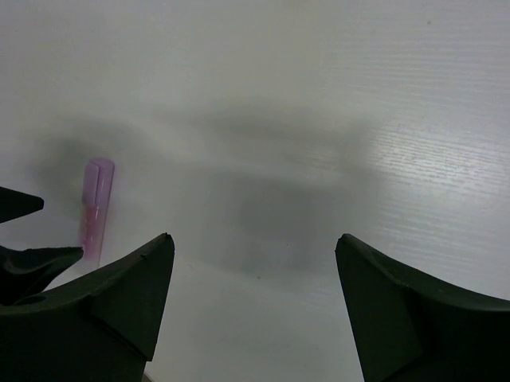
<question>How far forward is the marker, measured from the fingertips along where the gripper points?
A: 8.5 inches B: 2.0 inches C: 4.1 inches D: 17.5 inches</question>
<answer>C</answer>
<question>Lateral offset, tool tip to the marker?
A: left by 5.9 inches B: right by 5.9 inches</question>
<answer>A</answer>
